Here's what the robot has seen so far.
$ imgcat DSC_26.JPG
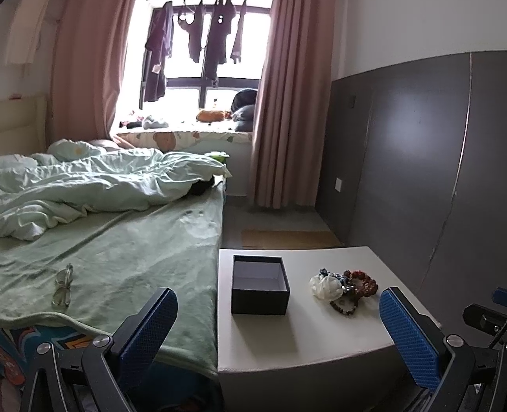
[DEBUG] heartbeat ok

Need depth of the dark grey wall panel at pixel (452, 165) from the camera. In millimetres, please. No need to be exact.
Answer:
approx. 652 mm
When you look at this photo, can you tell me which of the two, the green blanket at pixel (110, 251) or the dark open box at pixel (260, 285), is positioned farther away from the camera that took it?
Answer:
the green blanket
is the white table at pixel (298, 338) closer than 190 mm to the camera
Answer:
no
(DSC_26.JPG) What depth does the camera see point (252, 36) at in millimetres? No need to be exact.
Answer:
approx. 2262 mm
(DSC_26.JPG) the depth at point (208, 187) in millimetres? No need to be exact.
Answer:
approx. 1104 mm
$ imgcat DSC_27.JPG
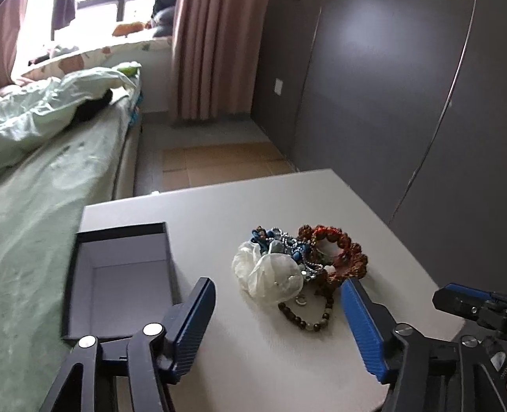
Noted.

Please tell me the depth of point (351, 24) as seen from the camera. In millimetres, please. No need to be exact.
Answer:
approx. 683 mm
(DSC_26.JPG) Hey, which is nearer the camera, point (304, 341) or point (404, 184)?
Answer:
point (304, 341)
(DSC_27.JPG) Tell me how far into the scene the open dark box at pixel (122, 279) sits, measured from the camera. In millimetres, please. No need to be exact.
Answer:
approx. 228 mm
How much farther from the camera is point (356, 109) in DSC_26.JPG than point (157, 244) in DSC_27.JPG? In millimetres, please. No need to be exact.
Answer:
1165 mm
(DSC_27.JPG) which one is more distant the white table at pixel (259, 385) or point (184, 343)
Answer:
the white table at pixel (259, 385)
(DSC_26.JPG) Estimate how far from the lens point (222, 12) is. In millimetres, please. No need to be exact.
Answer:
approx. 1850 mm
